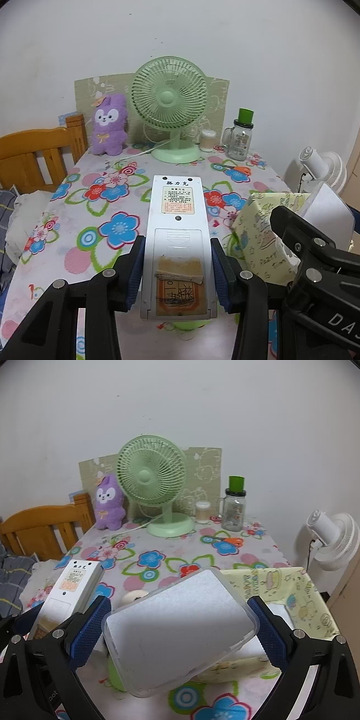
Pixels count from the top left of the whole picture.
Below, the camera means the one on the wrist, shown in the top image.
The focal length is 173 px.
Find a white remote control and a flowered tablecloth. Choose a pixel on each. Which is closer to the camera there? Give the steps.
White remote control: at (177, 225), depth ≈ 11.8 cm
Flowered tablecloth: at (118, 196), depth ≈ 40.1 cm
Compare the depths: 11.8 < 40.1
Closer to the camera: white remote control
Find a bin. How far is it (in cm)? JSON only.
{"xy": [256, 239], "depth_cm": 24.2}
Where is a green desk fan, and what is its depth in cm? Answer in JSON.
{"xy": [171, 112], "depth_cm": 41.1}
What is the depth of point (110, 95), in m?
0.53
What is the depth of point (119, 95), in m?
0.52
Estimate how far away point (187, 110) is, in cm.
40.8
